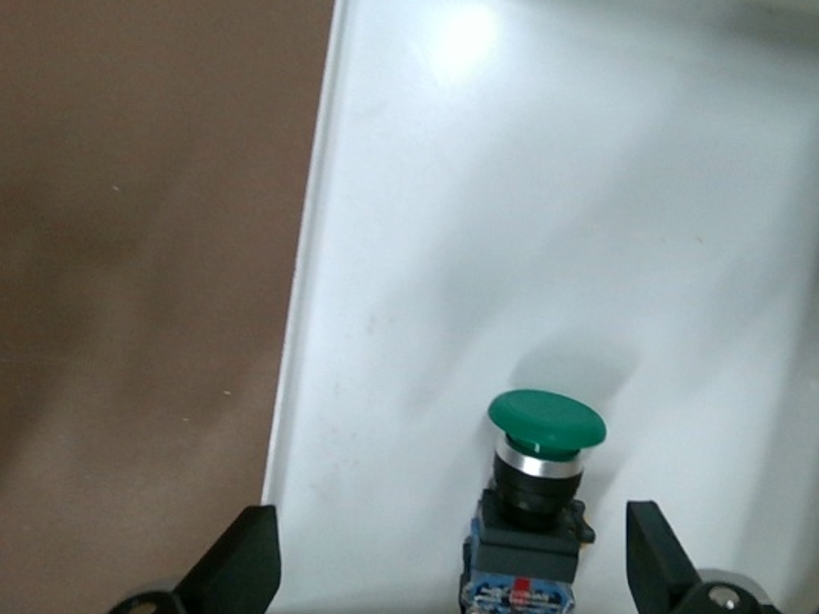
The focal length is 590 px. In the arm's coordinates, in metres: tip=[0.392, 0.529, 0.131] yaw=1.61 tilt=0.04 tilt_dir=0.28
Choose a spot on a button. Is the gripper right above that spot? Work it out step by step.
Button: pixel (532, 520)
Going straight down, the gripper lands at: (458, 443)
Gap right in the image ~ 0.025 m
Gap up in the image ~ -0.013 m
Image right, in the arm's axes = (cos(yaw), sin(yaw)) = (cos(1.61), sin(1.61)) = (-0.039, 0.999)
Image up, in the arm's axes = (-sin(yaw), cos(yaw)) = (-0.999, -0.039)
Move = gap right * image right + gap up * image up = 0.025 * (-0.039, 0.999) + (-0.013) * (-0.999, -0.039) = (0.012, 0.025) m
Target = tip + move = (0.392, 0.529) + (0.012, 0.025) = (0.404, 0.554) m
Length of the move = sqrt(0.012**2 + 0.025**2) = 0.028 m
Lined up (within 0.02 m)? 0.028 >= 0.02, so no
